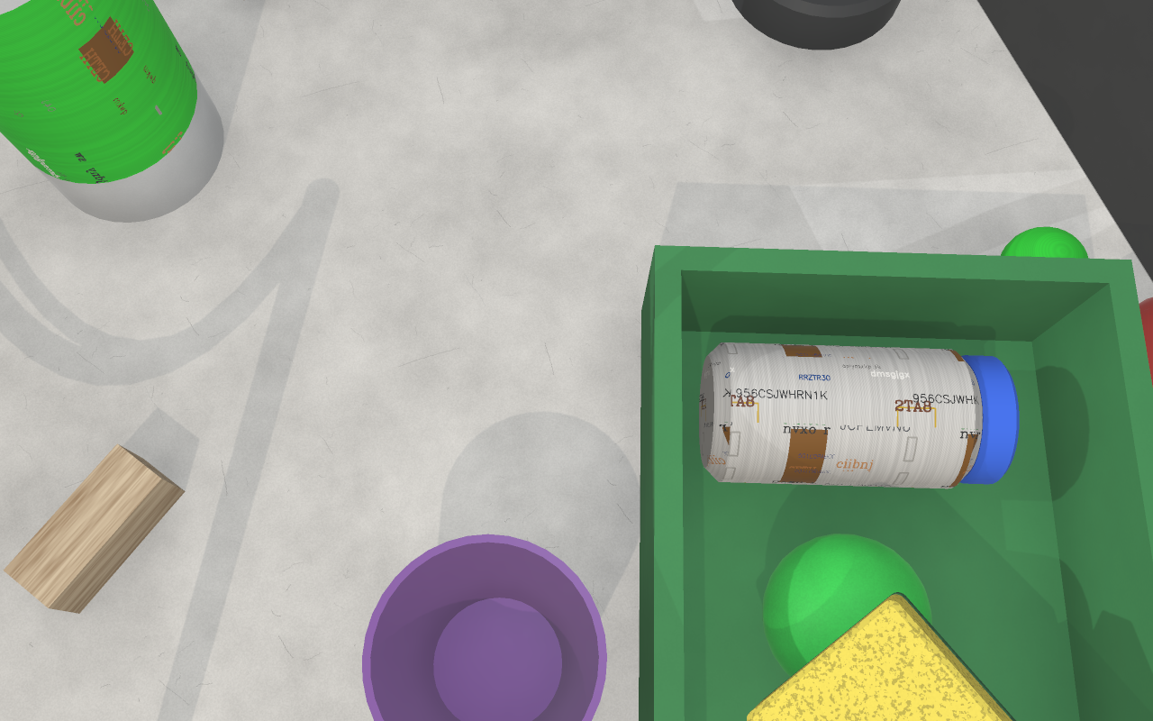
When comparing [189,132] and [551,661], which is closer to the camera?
[551,661]

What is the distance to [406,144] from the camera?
51.5 centimetres

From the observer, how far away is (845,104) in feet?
1.726

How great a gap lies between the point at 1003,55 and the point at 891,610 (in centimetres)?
33.9

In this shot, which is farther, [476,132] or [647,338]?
[476,132]

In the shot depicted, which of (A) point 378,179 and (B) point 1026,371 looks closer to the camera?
(B) point 1026,371

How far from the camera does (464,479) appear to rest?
45.9 cm

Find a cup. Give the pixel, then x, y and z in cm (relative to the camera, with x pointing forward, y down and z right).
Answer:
[485,637], at (43.3, 12.1, -4.0)

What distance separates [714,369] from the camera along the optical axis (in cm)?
41.9

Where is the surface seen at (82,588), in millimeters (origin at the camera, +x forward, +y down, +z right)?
(426, 97, -212)

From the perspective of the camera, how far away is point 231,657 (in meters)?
0.433

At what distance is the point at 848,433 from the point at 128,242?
0.357m

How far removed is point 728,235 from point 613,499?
0.147 m

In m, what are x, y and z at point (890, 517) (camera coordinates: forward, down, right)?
(0.453, 0.072, 0.143)

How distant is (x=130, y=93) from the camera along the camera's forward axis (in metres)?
0.423

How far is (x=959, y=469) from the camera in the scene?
16.29 inches

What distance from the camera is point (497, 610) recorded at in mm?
437

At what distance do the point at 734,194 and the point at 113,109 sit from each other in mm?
291
